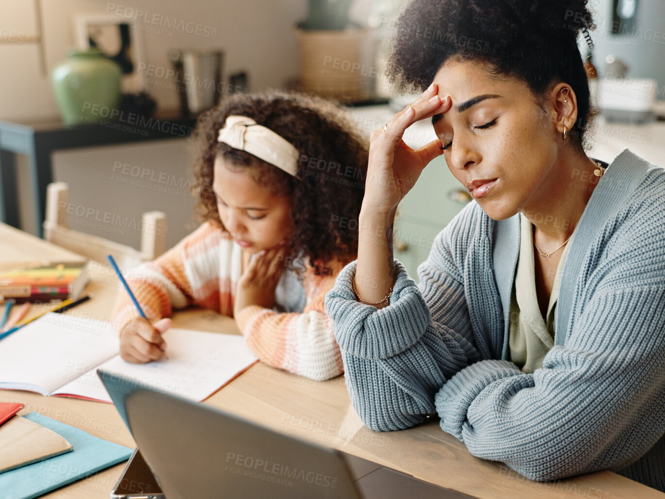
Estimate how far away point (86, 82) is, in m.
2.729
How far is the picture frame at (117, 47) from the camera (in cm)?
298.2
